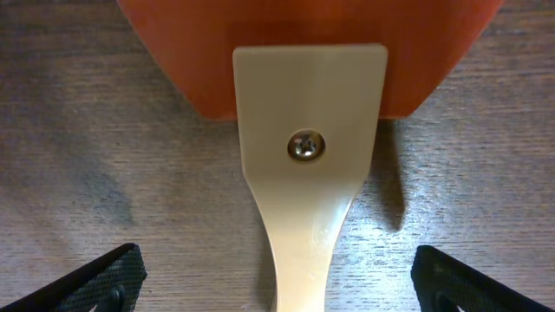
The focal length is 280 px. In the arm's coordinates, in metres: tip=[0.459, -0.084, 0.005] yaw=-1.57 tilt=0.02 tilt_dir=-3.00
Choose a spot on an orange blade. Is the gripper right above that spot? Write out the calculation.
Orange blade: pixel (192, 30)
Spot straight below the gripper: (274, 258)
Error right in the picture ~ -0.019 m
Error up in the picture ~ 0.070 m
Picture right, in the arm's axes = (cos(yaw), sin(yaw)) = (cos(-1.57), sin(-1.57)) = (0.001, -1.000)
Picture up, in the arm's axes = (-sin(yaw), cos(yaw)) = (1.000, 0.001)
Move = error right * picture right + error up * picture up = -0.019 * (0.001, -1.000) + 0.070 * (1.000, 0.001) = (0.070, 0.019) m
New position = tip + move = (0.459, -0.084) + (0.070, 0.019) = (0.529, -0.065) m
Distance to move = sqrt(0.070**2 + 0.019**2) = 0.073 m
Lined up (within 0.02 m)? 0.073 >= 0.02, so no
